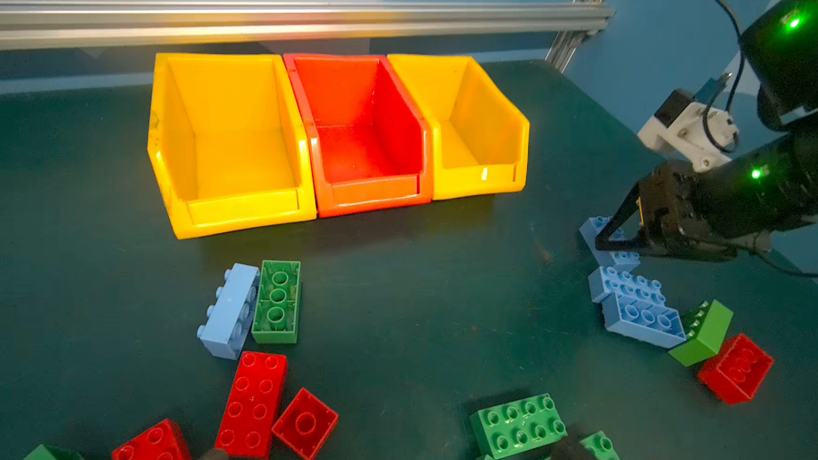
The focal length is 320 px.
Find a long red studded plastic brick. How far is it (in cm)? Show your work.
Position in the image: (252, 406)
Opposite edges: (228, 399), (277, 410)
Apparent span = √((277 - 228)² + (410 - 399)²) = 50 px
True span ≈ 3.4 cm
Depth = focal length · true span / apparent span = 320 · 3.4 / 50 = 21.8 cm
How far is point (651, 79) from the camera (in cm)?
53.7
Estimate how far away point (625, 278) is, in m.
0.323
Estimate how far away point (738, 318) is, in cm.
35.6
